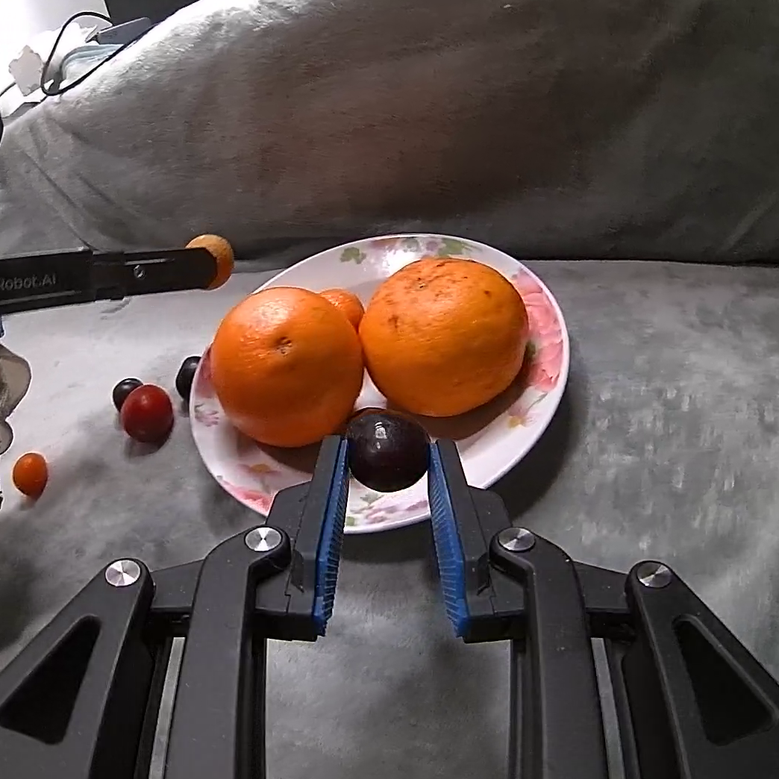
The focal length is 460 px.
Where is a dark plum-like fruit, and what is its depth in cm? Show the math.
Position in the image: (386, 445)
Edges: (386, 410), (386, 491)
Size in pixels = 491 − 410 = 81 px
Real size ≈ 2.2 cm
Depth = focal length × real size ÷ size in pixels = 460 × 2.2 ÷ 81 = 12.5 cm
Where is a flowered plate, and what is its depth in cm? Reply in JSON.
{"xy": [493, 435], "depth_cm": 17.3}
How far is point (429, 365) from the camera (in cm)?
16.8
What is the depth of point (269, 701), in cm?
12.3
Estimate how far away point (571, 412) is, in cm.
19.3
